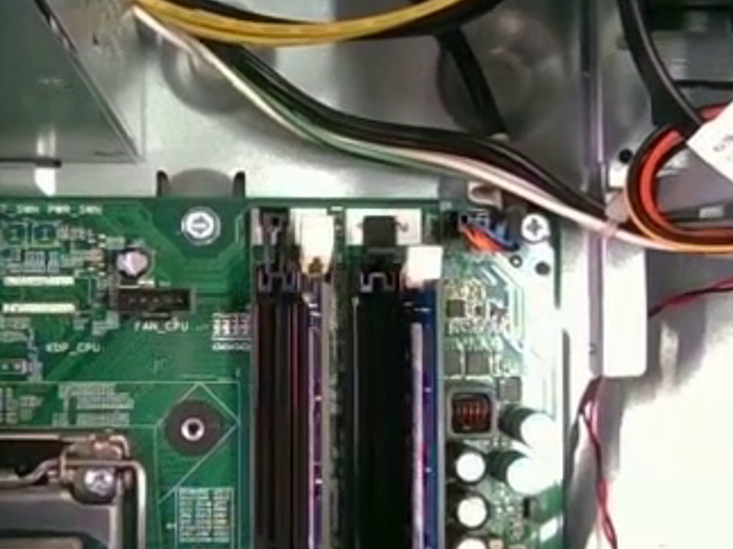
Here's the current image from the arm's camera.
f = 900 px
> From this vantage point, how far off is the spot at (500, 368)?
About 20.0 centimeters.
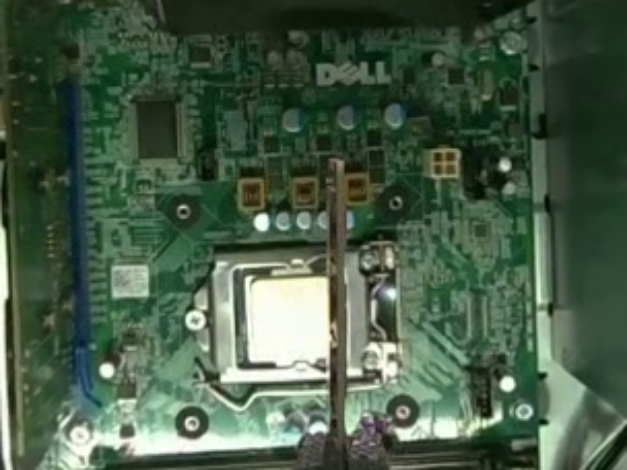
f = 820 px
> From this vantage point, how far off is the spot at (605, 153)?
About 25.4 centimeters.
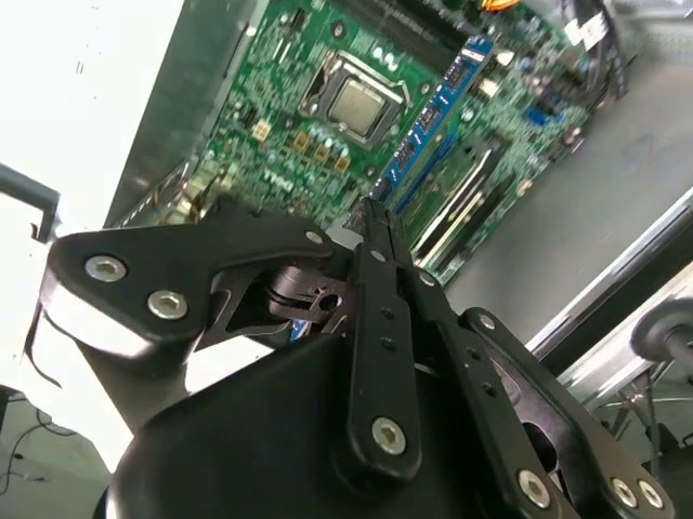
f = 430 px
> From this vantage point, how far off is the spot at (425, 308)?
About 11.5 centimeters.
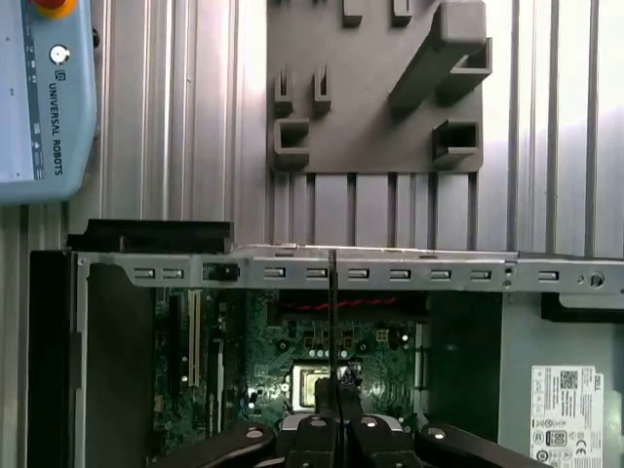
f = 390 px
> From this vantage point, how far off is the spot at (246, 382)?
About 35.8 centimeters.
